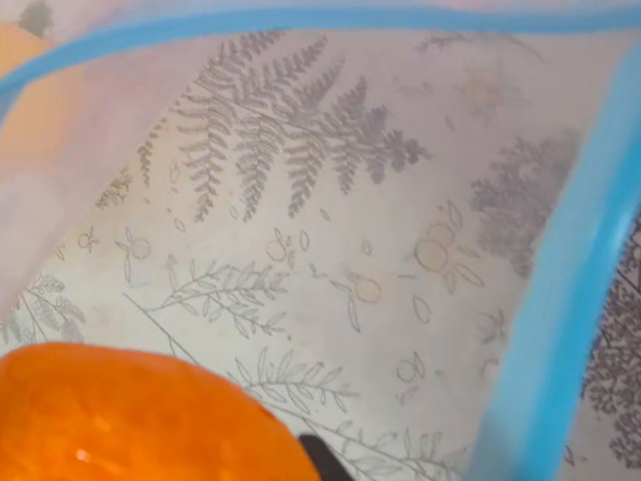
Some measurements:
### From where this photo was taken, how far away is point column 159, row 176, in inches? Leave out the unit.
10

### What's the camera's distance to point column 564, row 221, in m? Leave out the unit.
0.24

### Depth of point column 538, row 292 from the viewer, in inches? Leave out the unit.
9

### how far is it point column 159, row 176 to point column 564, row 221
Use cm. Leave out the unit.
14

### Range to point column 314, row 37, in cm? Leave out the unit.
28

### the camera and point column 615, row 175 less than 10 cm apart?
Nope.

